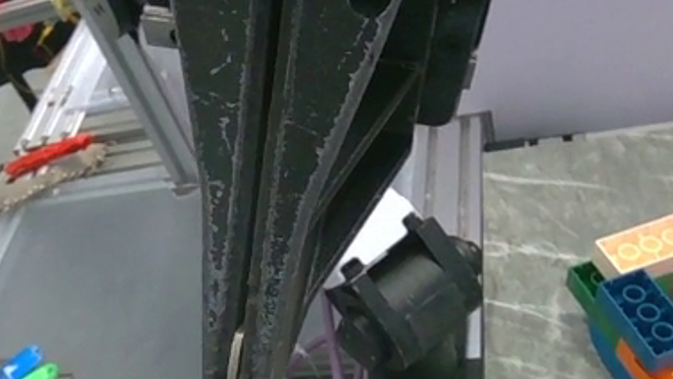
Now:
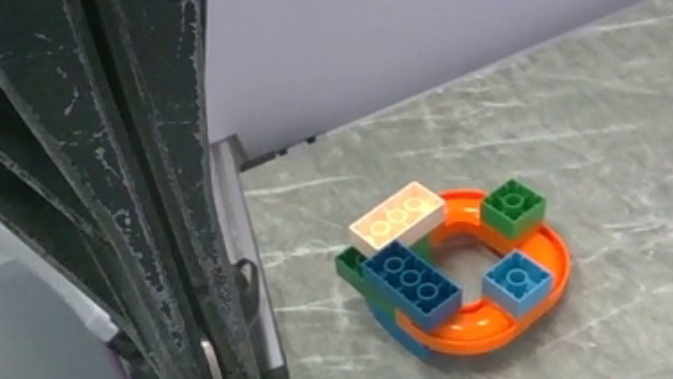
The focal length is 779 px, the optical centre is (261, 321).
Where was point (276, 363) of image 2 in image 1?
[473, 354]
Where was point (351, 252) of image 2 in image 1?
[588, 267]
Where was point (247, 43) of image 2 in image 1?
[536, 22]
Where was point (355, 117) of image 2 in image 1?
[627, 124]
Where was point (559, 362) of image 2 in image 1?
out of view
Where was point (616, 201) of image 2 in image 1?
out of view
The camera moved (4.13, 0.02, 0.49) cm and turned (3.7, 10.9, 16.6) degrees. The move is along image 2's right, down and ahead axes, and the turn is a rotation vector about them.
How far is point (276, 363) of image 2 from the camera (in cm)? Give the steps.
Same point in image 1: (473, 354)
Lens distortion: small
Corrected for the turn = (473, 354) rotated by (-3.7, -10.9, -16.6) degrees = (330, 363)
Disparity in x = 330 - 276 = 54 px
Pixels from centre = 330 - 261 = 69 px
Depth = (focal length * move right - pixels from centre * move ahead) / disparity = (779 * 4.13 - 69 * 0.49) / 54 = (3217.27 - 33.81) / 54 = 3183.46 / 54 = 59.0 cm
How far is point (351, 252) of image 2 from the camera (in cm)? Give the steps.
Same point in image 1: (588, 267)
Lens distortion: small
Corrected for the turn = (588, 267) rotated by (-3.7, -10.9, -16.6) degrees = (406, 253)
Disparity in x = 406 - 351 = 55 px
Pixels from centre = 406 - 261 = 145 px
Depth = (focal length * move right - pixels from centre * move ahead) / disparity = (779 * 4.13 - 145 * 0.49) / 55 = (3217.27 - 71.05) / 55 = 3146.22 / 55 = 57.2 cm
